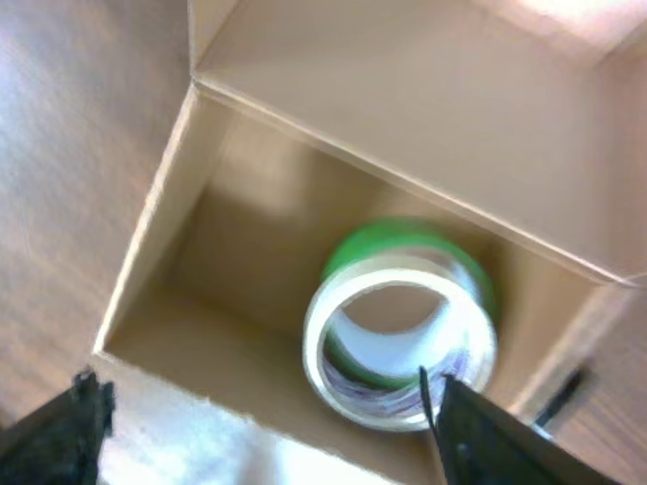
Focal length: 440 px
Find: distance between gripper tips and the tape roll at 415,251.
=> ~15.3 cm
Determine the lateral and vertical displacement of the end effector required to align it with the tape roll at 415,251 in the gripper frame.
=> right 7.3 cm / down 2.7 cm
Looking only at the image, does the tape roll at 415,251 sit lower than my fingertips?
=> no
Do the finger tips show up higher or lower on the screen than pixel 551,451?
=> higher
